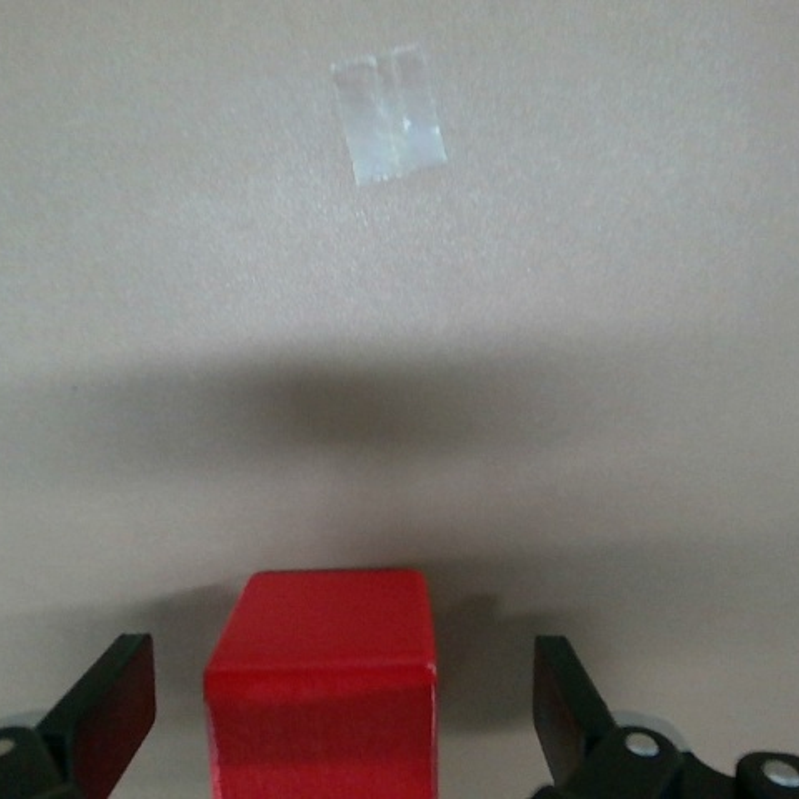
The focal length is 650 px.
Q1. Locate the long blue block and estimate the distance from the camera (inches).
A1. can't see any long blue block

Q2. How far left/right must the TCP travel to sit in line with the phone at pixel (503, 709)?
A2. no phone visible

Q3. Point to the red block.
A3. (323, 683)

